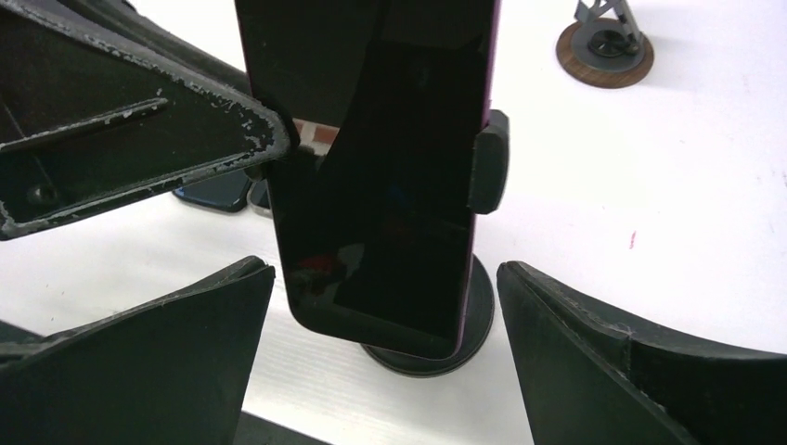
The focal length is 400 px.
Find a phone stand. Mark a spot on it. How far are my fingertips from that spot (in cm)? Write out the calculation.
Where the fingertips would meet: at (383, 269), depth ≈ 14.9 cm
Phone stand: at (605, 48), depth ≈ 39.8 cm
Forward = object depth − fingertip depth = 39.8 − 14.9 = 24.9 cm
Right of the fingertips ≈ 21.8 cm
Down from the fingertips ≈ -19.1 cm
Distance = √(forward² + right² + down²) = √(24.9² + 21.8² + (-19.1)²) = 38.2 cm
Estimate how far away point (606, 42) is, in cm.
39.8
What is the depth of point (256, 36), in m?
0.111
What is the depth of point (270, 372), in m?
0.303
